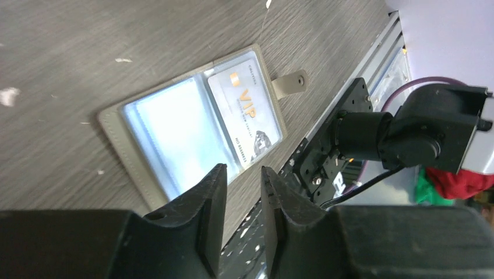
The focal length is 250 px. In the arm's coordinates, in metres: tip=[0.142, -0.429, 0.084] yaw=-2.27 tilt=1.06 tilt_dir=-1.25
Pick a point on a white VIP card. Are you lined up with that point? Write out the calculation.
White VIP card: pixel (239, 90)
Spot straight below the gripper: (191, 162)
Offset right in the picture ≈ 0.049 m
Offset up in the picture ≈ 0.060 m
Picture right, in the arm's axes = (cos(yaw), sin(yaw)) = (cos(-2.27), sin(-2.27)) = (-0.644, -0.765)
Picture up, in the arm's axes = (-sin(yaw), cos(yaw)) = (0.765, -0.644)
Move = offset right × picture right + offset up × picture up = 0.049 × (-0.644, -0.765) + 0.060 × (0.765, -0.644) = (0.014, -0.076) m
New position = tip + move = (0.142, -0.429) + (0.014, -0.076) = (0.156, -0.505) m
Distance to move = √(0.014² + (-0.076)²) = 0.077 m
Lined up (within 0.02 m)? 0.077 ≥ 0.02, so no
